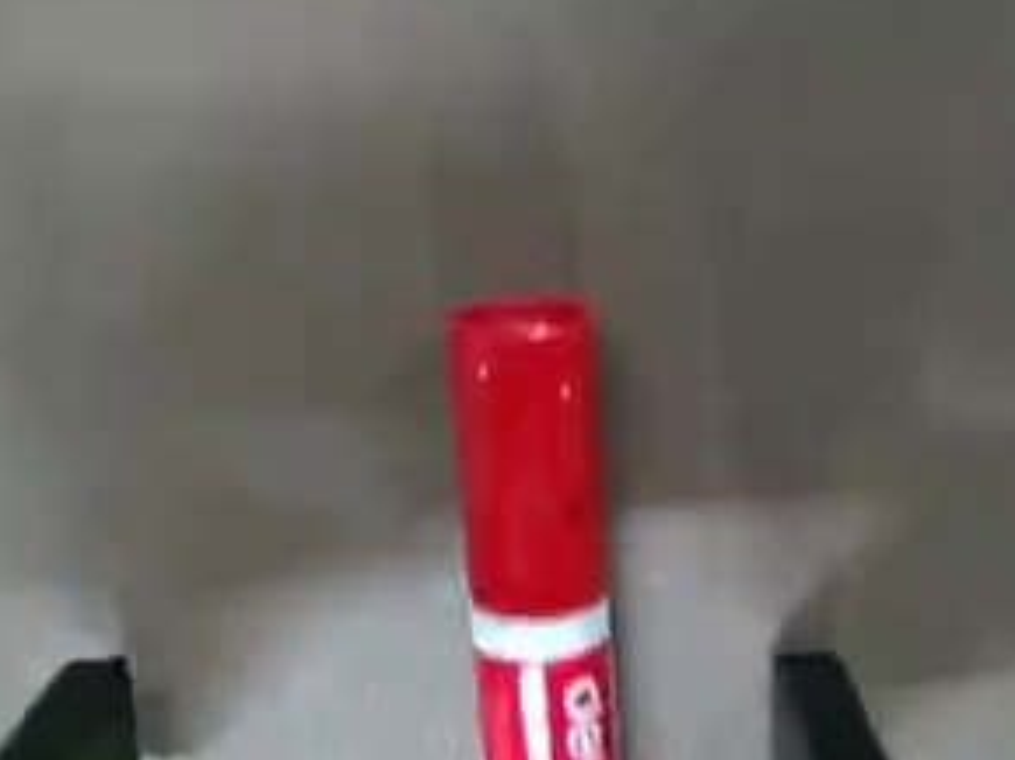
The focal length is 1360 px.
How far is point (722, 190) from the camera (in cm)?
13.9
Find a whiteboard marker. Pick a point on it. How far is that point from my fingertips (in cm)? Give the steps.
Where the fingertips would meet: pixel (458, 743), depth ≈ 15.6 cm
Whiteboard marker: pixel (523, 411), depth ≈ 13.4 cm
Ahead = object depth − fingertip depth = 13.4 − 15.6 = -2.2 cm
Right of the fingertips ≈ 0.8 cm
Down from the fingertips ≈ -4.0 cm
Distance = √(ahead² + right² + down²) = √((-2.2)² + 0.8² + (-4.0)²) = 4.6 cm
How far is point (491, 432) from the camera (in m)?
0.135
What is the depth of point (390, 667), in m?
0.148
